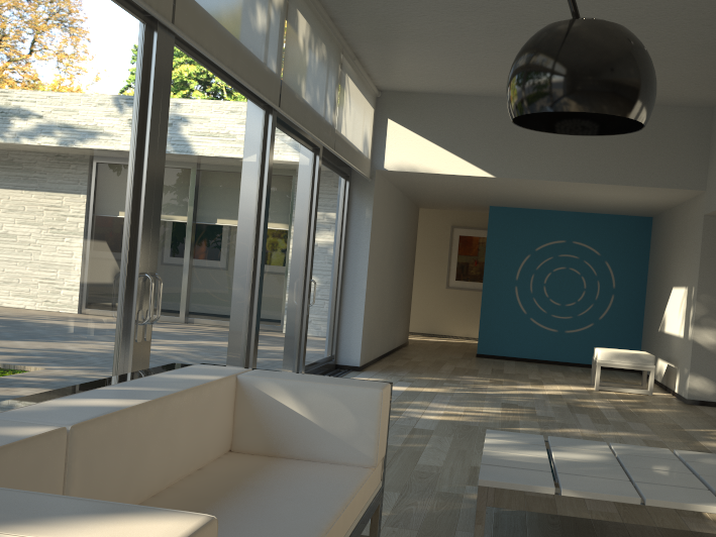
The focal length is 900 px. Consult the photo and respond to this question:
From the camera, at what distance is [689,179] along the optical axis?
9168 mm

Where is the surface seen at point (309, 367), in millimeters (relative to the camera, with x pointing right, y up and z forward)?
(-466, -959, 8606)

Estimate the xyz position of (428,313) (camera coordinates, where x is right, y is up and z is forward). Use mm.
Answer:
(1335, -850, 16864)

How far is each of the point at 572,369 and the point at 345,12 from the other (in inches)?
270

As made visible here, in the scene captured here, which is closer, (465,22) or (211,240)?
(211,240)

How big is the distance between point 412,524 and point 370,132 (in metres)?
6.24

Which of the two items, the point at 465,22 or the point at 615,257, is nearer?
the point at 465,22

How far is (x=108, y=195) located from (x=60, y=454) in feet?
6.30

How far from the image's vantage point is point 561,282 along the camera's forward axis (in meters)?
12.7

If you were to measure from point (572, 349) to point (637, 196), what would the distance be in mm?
3215

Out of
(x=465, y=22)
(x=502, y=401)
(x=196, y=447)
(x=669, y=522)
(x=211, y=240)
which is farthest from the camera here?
(x=502, y=401)

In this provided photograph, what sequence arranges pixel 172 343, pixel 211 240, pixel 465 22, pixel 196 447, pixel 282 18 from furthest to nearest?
pixel 465 22 > pixel 282 18 > pixel 211 240 > pixel 172 343 > pixel 196 447

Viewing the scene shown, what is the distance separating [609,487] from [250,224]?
3049 millimetres

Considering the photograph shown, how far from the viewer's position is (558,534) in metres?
3.82

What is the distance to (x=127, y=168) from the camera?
12.7ft

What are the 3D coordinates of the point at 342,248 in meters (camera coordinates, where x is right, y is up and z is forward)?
(-0.16, 0.21, 9.66)

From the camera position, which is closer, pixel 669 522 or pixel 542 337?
pixel 669 522

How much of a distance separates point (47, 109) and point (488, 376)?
25.7 feet

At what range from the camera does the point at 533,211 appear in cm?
1281

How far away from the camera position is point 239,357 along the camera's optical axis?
572 centimetres

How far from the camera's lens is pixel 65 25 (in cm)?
327

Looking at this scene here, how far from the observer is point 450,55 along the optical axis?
7.96m

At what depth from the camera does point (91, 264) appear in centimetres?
361
